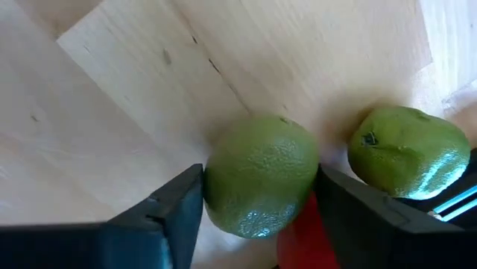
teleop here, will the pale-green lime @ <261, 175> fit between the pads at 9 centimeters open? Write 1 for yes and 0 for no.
1

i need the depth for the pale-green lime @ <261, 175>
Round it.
About 9 centimeters

